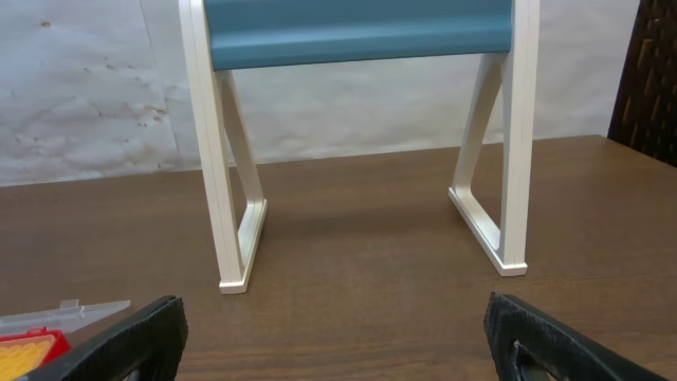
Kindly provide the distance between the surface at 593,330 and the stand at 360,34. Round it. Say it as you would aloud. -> thirty-two centimetres
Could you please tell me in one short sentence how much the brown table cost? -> I'm sorry, but I can't tell the table's price from the photo.
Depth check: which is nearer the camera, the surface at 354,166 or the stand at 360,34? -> the stand at 360,34
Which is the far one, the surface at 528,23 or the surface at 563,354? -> the surface at 528,23
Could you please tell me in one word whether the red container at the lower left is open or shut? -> Open
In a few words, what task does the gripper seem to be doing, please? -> Possibly approaching the stand on the table
